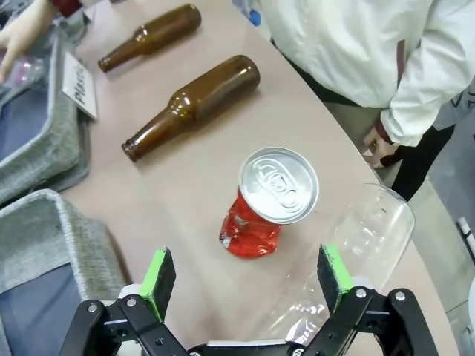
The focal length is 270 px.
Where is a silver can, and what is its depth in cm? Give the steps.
Position in the image: (277, 179)
Endpoints: (250, 155), (307, 213)
Apparent span = √((307 − 250)² + (213 − 155)²) = 81 px
True span ≈ 5.2 cm
Distance = focal length × true span ÷ apparent span = 270 × 5.2 ÷ 81 = 17.3 cm
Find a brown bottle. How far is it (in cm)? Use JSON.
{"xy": [195, 104], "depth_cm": 29.9}
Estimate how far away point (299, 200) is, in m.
0.165
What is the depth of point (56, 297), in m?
0.227
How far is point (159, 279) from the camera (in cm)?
11.3
